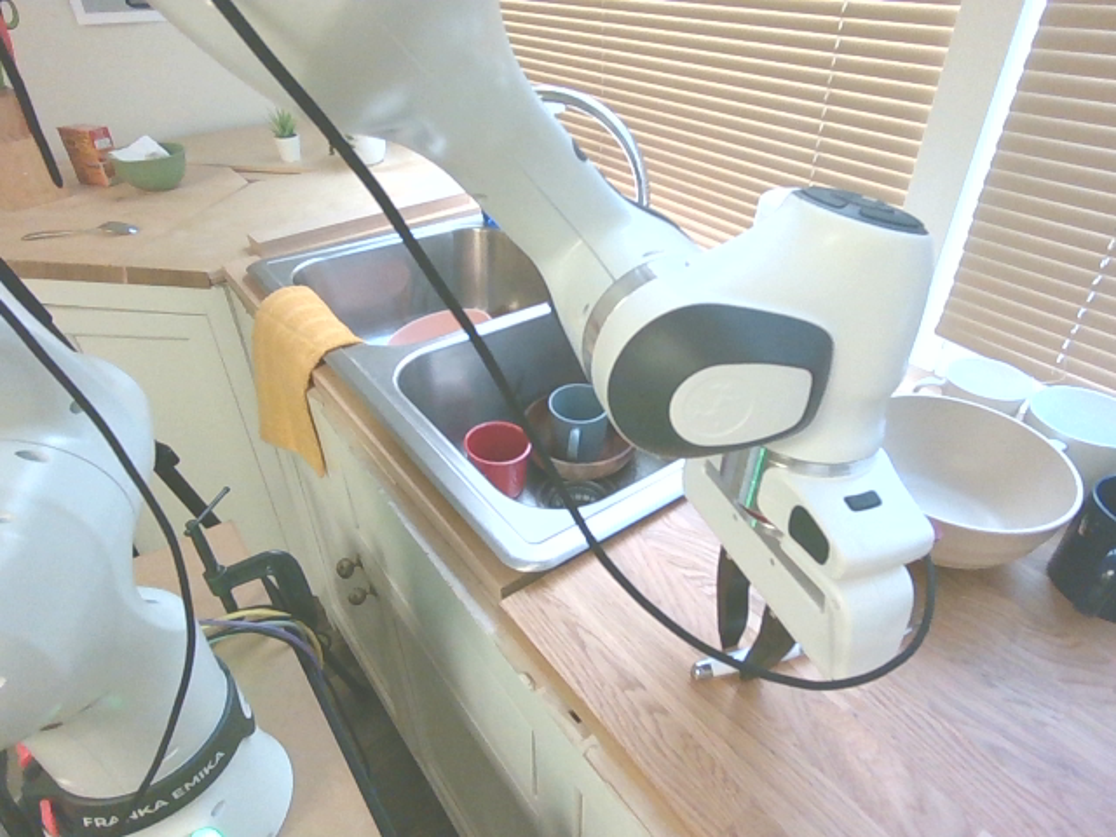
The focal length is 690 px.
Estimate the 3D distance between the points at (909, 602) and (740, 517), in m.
0.118
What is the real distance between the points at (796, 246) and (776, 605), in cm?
23.0
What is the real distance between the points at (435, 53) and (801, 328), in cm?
19.3
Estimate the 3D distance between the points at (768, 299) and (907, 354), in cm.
8.8
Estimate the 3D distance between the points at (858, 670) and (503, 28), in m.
0.368
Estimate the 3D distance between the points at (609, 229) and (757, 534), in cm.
21.4
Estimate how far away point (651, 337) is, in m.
0.310
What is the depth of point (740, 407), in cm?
32.2
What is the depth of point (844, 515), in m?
0.364
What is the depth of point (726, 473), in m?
0.422
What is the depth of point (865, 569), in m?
0.352
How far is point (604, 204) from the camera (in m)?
0.393
